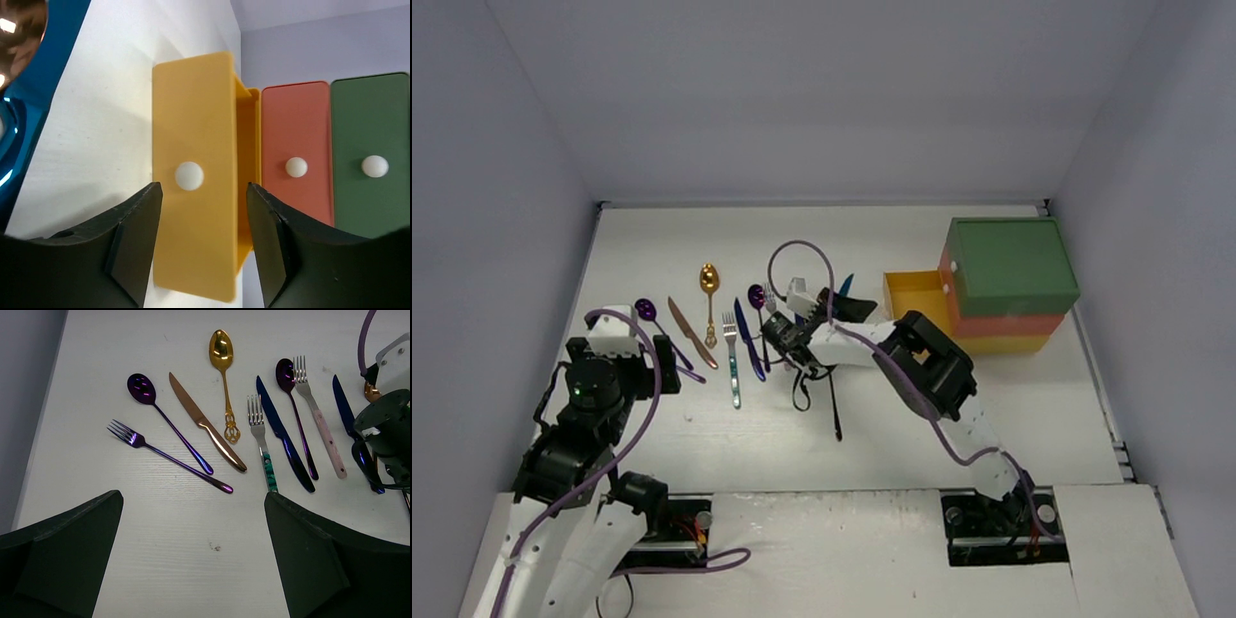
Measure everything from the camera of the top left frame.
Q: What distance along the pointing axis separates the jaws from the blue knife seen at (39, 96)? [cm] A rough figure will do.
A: 1
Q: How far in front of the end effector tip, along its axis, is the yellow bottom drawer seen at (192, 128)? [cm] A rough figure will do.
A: 6
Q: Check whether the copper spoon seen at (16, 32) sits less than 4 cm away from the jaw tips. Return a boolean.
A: False
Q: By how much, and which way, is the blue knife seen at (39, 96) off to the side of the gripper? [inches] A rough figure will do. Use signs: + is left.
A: 3
